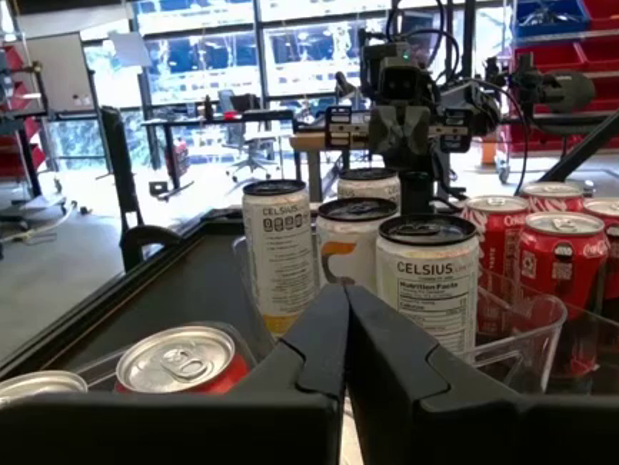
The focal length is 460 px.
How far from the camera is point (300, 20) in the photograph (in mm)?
4067

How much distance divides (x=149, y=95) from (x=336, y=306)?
4.640 m

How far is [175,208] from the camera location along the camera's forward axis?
3.450m

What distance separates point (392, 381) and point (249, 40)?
4510mm

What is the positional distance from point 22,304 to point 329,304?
2965mm

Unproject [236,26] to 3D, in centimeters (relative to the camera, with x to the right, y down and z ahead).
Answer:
(-66.5, -186.9, 414.9)

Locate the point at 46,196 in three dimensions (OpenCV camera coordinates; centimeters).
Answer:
(-235.8, -32.0, 407.3)

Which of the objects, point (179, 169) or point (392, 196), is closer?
point (392, 196)

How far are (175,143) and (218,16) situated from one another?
1.227 meters

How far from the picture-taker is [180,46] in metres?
4.240

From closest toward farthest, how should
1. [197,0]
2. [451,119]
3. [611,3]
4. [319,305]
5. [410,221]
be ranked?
[319,305]
[410,221]
[451,119]
[611,3]
[197,0]

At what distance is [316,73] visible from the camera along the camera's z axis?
417.9cm

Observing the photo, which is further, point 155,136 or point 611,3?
point 155,136

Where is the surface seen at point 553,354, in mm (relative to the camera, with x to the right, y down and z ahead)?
(176, 88, 336)

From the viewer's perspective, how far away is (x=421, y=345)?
0.242ft

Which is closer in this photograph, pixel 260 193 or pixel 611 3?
pixel 260 193

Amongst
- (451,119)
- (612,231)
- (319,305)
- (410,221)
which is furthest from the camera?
(451,119)

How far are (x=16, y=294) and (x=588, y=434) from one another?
10.477ft

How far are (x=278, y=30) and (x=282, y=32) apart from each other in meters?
0.043

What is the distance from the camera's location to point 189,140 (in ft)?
13.591

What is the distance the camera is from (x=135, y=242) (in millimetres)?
806

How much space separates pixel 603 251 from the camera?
35.7 cm

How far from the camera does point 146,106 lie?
165.72 inches
